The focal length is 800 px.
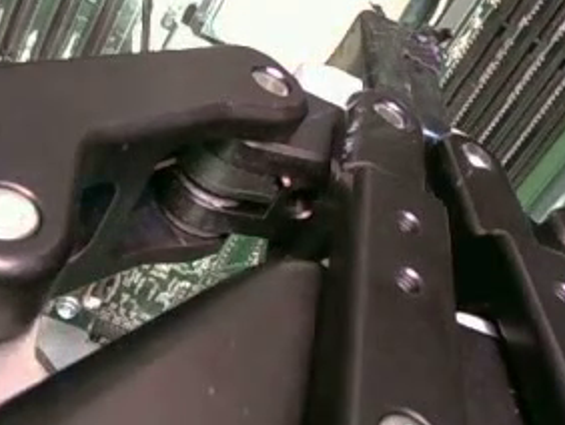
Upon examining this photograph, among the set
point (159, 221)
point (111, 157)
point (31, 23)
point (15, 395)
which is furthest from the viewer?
point (31, 23)

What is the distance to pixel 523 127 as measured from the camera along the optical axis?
0.222 m

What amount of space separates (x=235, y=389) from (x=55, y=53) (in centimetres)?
17.2

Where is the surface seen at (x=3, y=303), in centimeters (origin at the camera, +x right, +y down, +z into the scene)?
(-2.3, 0.7, 6.9)

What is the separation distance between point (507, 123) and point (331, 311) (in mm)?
157

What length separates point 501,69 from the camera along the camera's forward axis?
212mm

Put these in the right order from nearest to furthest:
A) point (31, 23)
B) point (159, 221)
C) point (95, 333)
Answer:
point (159, 221), point (31, 23), point (95, 333)

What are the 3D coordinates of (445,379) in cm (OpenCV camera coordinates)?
(1.5, 1.5, 7.4)

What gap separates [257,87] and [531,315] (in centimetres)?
4.7

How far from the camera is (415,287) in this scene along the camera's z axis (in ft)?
0.280

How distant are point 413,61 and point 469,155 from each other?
0.100 ft

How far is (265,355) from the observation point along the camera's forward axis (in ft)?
0.252

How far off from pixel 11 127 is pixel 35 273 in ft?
0.059

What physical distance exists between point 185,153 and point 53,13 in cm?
12.1

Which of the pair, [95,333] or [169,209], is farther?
[95,333]

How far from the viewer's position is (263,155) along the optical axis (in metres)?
0.109

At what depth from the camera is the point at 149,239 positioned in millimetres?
107

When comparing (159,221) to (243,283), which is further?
(159,221)

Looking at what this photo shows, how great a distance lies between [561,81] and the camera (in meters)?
0.212

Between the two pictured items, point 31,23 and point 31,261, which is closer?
point 31,261

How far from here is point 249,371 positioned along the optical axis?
0.075 metres

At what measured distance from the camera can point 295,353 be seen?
79mm

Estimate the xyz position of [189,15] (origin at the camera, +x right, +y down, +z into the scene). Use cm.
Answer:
(-2.4, -5.2, 20.5)
